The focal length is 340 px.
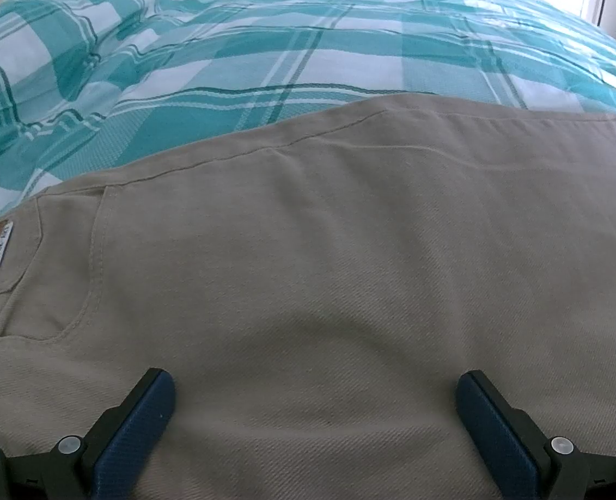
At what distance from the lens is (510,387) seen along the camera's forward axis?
0.09m

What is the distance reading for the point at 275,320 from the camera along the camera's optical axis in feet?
0.35

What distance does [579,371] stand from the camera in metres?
0.08

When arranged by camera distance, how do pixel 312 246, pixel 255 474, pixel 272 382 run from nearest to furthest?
1. pixel 255 474
2. pixel 272 382
3. pixel 312 246

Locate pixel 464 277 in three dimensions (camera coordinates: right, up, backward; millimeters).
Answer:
(57, -9, -112)

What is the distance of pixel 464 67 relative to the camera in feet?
0.79

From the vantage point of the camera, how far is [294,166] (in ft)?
0.52

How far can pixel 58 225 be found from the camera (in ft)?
0.46

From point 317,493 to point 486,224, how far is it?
118 mm

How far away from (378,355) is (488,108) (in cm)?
18.6

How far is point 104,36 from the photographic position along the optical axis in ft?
1.23

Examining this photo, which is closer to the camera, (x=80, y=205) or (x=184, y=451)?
(x=184, y=451)

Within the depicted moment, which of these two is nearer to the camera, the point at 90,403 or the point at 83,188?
the point at 90,403

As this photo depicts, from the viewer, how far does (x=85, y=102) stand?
289 millimetres

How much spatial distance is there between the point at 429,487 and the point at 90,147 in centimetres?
28.4

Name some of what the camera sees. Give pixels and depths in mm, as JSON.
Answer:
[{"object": "teal-and-white plaid bedspread", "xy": [263, 43], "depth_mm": 291}]

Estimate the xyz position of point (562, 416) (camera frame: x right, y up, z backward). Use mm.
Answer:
(81, -51, -73)

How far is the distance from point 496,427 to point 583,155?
0.632 feet
